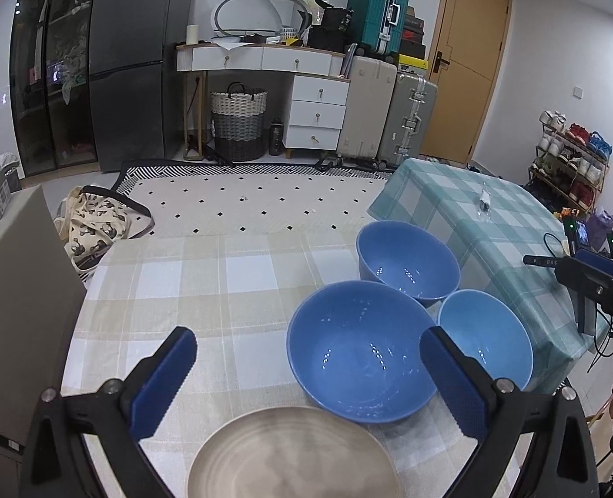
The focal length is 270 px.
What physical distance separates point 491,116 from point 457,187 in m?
2.532

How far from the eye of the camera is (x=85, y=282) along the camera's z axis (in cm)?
71.8

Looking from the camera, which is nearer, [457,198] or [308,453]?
[308,453]

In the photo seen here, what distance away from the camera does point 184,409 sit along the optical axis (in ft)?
0.791

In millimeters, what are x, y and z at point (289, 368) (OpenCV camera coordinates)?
(-21, 148, 306)

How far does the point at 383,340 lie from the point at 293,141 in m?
1.517

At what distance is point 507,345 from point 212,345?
1.359ft

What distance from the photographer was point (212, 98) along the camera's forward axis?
1.359m

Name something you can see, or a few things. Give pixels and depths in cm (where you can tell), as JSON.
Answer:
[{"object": "grey sofa", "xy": [2, 275]}, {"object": "beige checked cloth", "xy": [206, 284], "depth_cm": 38.8}]

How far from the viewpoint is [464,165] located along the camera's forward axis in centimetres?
251.3

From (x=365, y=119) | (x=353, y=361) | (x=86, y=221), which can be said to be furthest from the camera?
(x=365, y=119)

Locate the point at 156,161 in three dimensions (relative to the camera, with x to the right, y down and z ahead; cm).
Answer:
(-90.6, -53.0, 137.4)

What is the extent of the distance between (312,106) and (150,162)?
3.411 ft

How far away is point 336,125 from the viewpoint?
1.567 meters

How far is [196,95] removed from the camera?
1.507 m

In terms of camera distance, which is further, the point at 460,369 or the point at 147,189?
the point at 147,189

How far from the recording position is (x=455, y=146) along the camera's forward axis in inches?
94.08

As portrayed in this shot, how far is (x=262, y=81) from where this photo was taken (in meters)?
1.538
